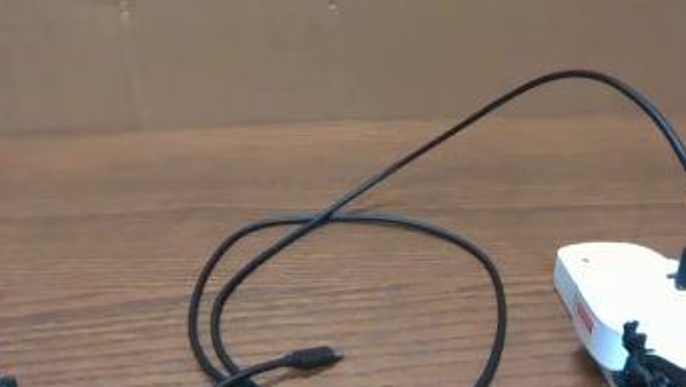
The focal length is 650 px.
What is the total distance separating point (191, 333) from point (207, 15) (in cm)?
32.2

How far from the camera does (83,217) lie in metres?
0.487

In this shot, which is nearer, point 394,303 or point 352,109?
point 394,303

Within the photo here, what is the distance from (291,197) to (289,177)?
0.112 feet

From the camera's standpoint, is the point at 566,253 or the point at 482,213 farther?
the point at 482,213

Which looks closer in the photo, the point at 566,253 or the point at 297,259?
the point at 566,253

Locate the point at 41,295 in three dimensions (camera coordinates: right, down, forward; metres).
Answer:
(-0.192, 0.065, 0.408)

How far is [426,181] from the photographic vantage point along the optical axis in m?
0.524

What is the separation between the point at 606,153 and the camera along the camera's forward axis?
0.558 m

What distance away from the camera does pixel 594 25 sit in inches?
23.35

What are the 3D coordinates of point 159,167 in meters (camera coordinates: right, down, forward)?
(-0.160, -0.023, 0.557)

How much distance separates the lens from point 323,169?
54.5 centimetres

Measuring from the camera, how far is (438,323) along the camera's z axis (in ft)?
1.250

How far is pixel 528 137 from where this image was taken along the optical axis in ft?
1.933

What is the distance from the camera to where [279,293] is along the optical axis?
406 mm

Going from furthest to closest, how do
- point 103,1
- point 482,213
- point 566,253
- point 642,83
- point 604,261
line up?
1. point 642,83
2. point 103,1
3. point 482,213
4. point 566,253
5. point 604,261

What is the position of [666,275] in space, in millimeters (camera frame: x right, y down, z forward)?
(154, 39, 323)

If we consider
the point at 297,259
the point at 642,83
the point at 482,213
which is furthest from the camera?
the point at 642,83

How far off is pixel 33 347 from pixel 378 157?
30.7 cm

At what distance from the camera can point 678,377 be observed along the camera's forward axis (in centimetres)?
8.6

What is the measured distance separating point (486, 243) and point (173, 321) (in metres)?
0.210

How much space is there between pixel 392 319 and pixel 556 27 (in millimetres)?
348

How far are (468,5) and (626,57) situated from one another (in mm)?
158
